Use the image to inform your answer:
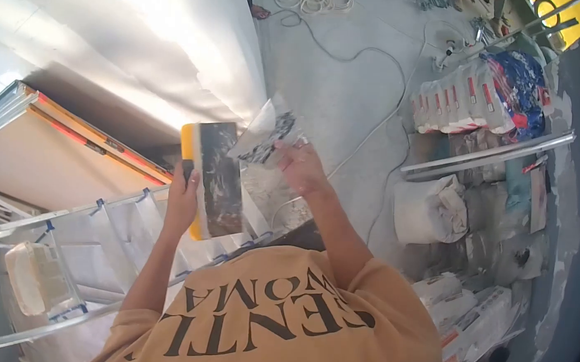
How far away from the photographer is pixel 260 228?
4.437 feet

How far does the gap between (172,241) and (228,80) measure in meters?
0.72

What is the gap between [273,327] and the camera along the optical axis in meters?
0.29

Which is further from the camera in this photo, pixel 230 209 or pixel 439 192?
pixel 439 192

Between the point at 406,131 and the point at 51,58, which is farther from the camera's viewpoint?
the point at 406,131

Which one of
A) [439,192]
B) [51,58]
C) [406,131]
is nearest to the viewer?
[51,58]

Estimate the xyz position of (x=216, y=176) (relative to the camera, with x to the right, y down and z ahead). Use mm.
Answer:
(-154, -8, 521)

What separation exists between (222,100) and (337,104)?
2.751ft

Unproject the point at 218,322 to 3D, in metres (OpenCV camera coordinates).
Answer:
(-0.093, 0.207, 0.314)

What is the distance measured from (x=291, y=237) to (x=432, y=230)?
94.0 cm

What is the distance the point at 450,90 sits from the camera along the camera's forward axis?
100.1cm

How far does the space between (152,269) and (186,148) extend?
252mm

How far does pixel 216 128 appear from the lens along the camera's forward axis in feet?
1.68

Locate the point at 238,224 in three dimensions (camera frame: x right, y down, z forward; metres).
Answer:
(-0.115, 0.098, 0.560)

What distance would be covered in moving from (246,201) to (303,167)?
2.816ft

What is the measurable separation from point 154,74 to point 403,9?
194.6 cm

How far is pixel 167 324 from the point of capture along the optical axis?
0.983ft

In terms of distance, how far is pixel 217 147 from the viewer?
51.5 cm

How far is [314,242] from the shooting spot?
0.72 m

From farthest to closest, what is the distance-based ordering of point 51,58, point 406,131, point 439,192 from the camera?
1. point 406,131
2. point 439,192
3. point 51,58

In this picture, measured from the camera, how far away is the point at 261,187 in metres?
1.60

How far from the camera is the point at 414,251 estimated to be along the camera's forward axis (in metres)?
1.42
